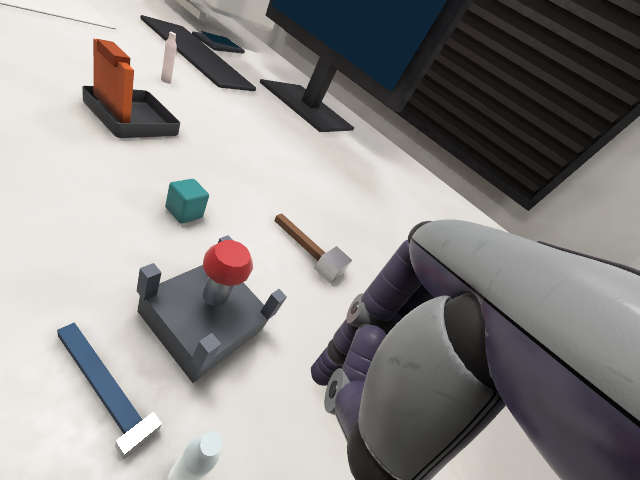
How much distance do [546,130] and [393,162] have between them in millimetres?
1366

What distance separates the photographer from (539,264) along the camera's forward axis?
67 millimetres

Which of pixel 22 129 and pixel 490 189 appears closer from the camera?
pixel 22 129

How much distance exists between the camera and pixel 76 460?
0.27 metres

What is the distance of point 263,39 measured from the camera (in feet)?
9.53

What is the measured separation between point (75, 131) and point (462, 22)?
2401 mm

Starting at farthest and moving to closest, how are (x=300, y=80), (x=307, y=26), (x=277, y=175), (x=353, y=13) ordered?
(x=300, y=80)
(x=307, y=26)
(x=353, y=13)
(x=277, y=175)

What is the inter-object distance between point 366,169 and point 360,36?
0.46 m

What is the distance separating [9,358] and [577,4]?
2707 mm

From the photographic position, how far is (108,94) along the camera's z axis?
1.956 feet

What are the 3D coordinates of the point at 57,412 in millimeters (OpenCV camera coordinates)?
(-256, 168, 290)

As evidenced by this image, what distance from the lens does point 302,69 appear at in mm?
2906

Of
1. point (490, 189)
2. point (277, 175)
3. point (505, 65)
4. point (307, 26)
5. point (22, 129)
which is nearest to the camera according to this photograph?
point (22, 129)

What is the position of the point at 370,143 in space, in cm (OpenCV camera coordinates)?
(23.2, -44.4, 136.5)

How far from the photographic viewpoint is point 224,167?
27.75 inches

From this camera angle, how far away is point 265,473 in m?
0.33

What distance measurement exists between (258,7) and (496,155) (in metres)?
1.82

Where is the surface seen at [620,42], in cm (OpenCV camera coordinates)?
(170.0, -111.7, 168.0)

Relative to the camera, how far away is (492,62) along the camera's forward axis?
202.0 cm

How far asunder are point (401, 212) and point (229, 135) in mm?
582

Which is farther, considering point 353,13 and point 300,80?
point 300,80

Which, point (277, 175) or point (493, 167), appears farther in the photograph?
point (493, 167)

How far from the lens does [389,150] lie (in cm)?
142.6
